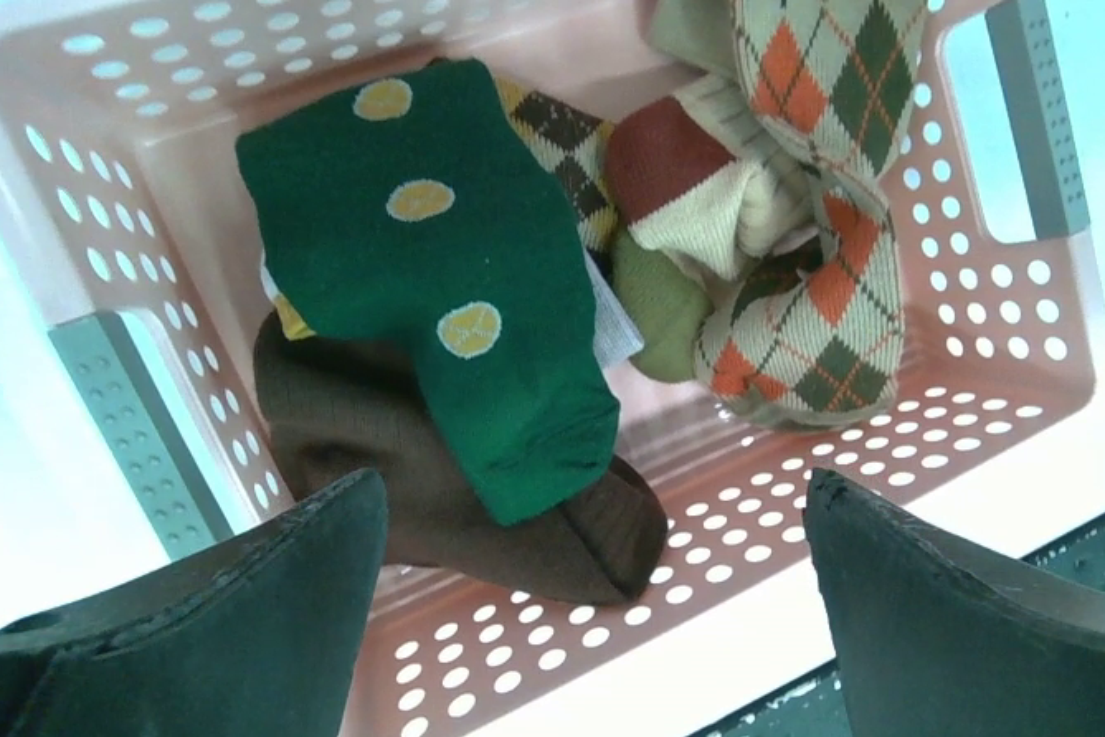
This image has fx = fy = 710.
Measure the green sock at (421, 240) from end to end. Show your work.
True size: about 14.4 cm
Edges: (337, 93), (567, 496)
Size in the image = sqrt((567 - 337)^2 + (496 - 93)^2) = 464 px
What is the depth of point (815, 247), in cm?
26.2
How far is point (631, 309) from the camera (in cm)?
25.7
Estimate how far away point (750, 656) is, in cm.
32.1
